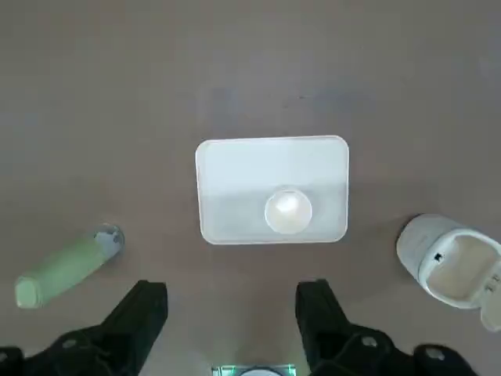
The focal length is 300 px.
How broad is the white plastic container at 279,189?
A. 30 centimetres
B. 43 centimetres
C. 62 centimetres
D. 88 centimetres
A
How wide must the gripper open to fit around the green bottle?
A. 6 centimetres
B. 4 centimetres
A
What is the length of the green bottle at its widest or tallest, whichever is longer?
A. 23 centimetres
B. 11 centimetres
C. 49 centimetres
A
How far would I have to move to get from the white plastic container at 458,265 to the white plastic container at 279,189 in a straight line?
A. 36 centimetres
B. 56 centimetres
A
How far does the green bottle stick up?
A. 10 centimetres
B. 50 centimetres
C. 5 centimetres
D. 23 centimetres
D
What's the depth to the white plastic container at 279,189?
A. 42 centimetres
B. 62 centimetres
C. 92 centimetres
B
